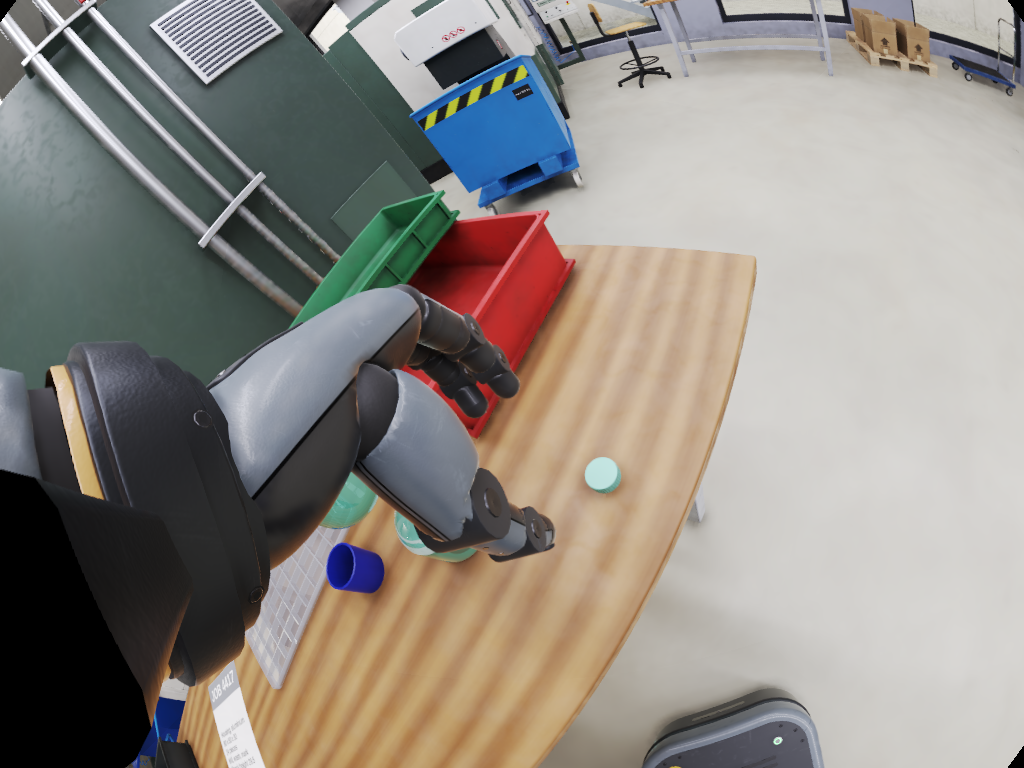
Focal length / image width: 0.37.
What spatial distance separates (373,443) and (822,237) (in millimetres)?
1864

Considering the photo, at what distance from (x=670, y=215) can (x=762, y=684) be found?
1960mm

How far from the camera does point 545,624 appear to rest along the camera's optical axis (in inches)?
12.35

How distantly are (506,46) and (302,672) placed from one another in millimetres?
3529

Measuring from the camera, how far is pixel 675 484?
0.327 meters

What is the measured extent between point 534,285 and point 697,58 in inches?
181.28

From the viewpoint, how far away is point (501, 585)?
1.171 feet

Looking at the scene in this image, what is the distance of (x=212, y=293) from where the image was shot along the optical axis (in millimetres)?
658

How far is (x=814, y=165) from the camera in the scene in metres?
1.340

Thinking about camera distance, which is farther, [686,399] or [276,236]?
[276,236]

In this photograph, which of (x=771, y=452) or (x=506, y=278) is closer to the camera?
(x=506, y=278)

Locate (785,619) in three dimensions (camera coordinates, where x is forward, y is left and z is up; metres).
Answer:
(0.690, -0.739, -0.636)

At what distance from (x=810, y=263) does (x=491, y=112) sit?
1802mm

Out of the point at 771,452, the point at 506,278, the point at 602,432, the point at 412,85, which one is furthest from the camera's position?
the point at 412,85

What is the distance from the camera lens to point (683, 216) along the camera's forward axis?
63.66 inches

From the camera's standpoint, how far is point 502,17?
212.0 centimetres

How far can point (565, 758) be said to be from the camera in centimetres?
73.2

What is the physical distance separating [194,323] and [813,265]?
2.034 metres

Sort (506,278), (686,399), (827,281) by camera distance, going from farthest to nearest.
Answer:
(827,281) > (506,278) > (686,399)

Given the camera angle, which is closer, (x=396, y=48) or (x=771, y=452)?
(x=771, y=452)

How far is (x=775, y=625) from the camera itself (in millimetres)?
697

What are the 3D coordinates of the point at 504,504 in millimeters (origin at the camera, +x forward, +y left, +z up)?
(116, 2, -38)

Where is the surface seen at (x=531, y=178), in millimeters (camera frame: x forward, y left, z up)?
(2159, -124, 1306)
